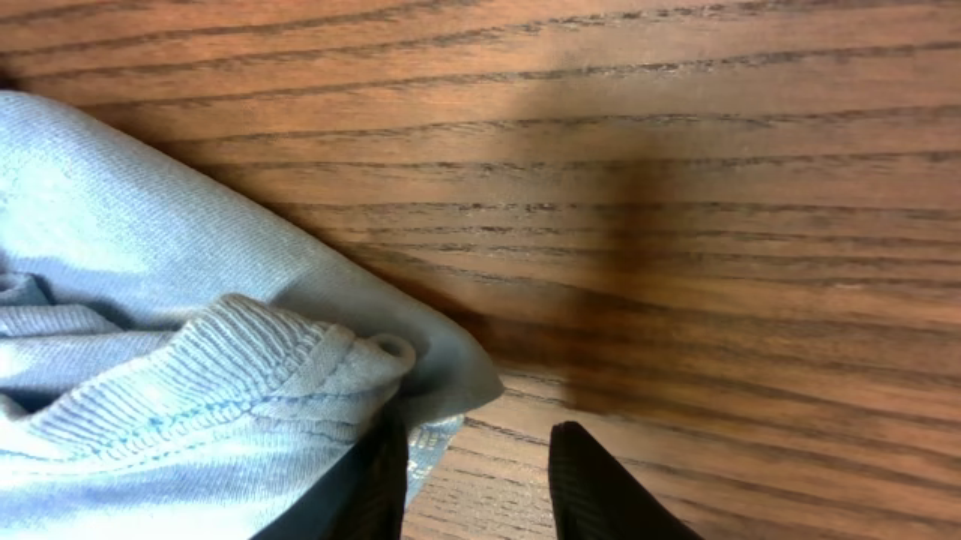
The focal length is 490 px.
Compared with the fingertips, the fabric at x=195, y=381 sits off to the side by 48 millimeters left.
